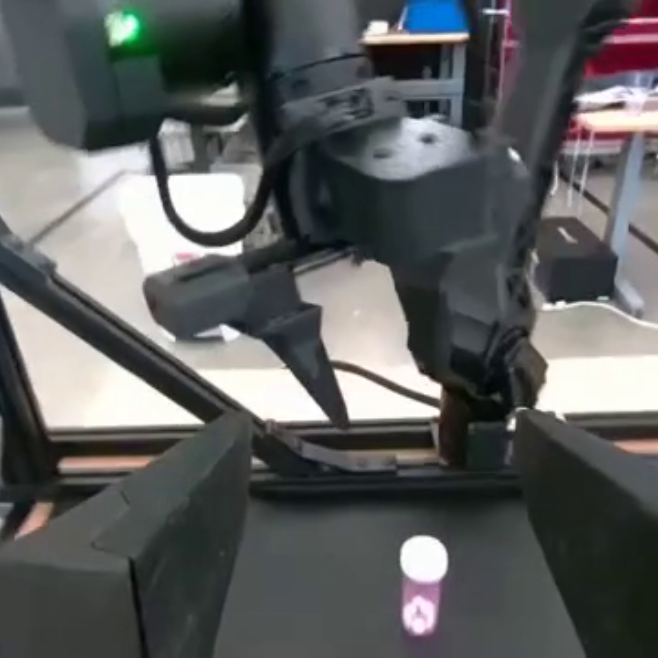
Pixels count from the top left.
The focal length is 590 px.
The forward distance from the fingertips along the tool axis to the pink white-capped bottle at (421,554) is one hundred eighty millimetres.
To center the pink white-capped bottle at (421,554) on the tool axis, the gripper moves forty-five millimetres to the right and one hundred eighty-six millimetres down.
